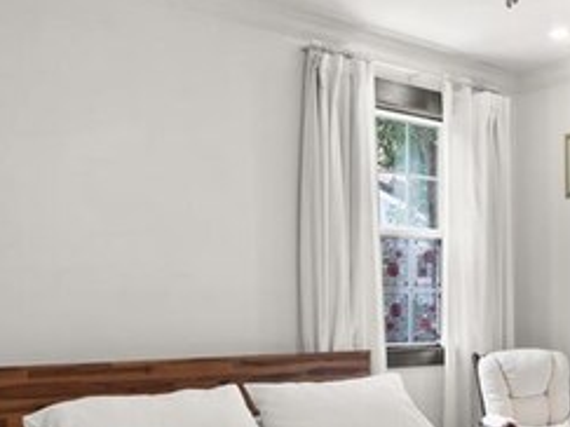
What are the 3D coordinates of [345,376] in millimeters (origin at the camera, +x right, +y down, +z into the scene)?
(320, 861, 3974)

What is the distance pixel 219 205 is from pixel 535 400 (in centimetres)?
211

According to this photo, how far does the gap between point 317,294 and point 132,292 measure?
94 centimetres

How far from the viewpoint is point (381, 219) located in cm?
449

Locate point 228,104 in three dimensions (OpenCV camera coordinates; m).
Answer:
(-0.25, -0.53, 4.05)

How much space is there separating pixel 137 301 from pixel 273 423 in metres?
0.87

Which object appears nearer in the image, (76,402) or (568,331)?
(76,402)

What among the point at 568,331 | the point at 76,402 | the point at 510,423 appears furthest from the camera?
the point at 568,331

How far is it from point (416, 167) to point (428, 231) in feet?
1.29

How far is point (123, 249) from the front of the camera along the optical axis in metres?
3.72

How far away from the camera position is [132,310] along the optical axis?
370 centimetres

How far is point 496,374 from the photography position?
4.22 m

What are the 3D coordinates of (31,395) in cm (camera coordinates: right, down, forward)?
(-101, 76, 331)

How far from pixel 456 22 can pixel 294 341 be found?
1.92m

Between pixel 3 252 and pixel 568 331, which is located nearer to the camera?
pixel 3 252

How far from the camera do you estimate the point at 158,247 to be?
379cm

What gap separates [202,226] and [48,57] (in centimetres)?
96

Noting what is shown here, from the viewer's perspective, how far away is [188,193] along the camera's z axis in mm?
3896

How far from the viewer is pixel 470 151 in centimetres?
468

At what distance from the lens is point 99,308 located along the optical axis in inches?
143

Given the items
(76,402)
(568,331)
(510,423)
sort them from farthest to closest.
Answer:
(568,331) > (510,423) > (76,402)

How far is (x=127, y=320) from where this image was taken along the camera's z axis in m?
3.68

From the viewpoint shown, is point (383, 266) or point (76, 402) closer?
point (76, 402)
